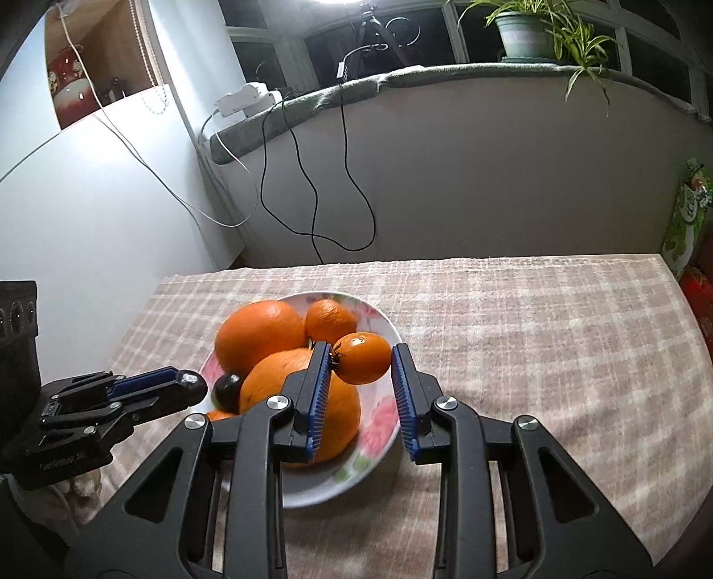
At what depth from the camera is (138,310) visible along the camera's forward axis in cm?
41.6

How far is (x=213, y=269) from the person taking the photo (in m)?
0.621

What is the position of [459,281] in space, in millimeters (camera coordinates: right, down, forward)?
(97, 0, 252)

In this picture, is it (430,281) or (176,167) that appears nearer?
(430,281)

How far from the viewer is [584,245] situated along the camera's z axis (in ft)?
1.548

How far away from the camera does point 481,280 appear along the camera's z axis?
0.243 meters

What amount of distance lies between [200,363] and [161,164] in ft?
1.569

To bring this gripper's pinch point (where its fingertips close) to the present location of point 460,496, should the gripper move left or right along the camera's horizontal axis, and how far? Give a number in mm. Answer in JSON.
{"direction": "right", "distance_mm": 21}

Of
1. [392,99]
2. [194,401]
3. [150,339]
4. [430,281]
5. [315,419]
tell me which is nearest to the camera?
[315,419]

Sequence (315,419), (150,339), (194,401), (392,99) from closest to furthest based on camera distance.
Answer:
(315,419), (194,401), (150,339), (392,99)

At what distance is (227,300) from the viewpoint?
0.333 metres

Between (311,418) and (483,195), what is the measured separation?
525mm

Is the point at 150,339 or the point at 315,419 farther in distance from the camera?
the point at 150,339

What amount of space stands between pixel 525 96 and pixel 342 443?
538 mm

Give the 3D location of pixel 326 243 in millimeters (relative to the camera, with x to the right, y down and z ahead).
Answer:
(-73, -89, 633)

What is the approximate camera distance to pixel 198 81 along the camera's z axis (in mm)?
487

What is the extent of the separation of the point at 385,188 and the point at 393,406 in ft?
1.499

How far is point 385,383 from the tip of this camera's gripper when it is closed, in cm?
5.4

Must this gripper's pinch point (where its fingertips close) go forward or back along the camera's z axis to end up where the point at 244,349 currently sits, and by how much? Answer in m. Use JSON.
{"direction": "forward", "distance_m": 0.046}

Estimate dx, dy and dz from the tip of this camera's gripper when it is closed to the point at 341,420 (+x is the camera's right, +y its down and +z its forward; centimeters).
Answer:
(-1.0, 3.9, 0.6)

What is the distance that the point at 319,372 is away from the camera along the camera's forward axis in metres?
0.096

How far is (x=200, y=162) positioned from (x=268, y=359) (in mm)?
632

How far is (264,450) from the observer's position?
57 millimetres

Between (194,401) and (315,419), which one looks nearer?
(315,419)

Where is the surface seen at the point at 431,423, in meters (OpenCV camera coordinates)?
(0.022, 0.043, 0.074)

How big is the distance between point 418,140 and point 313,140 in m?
0.198

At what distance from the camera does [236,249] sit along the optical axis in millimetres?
700
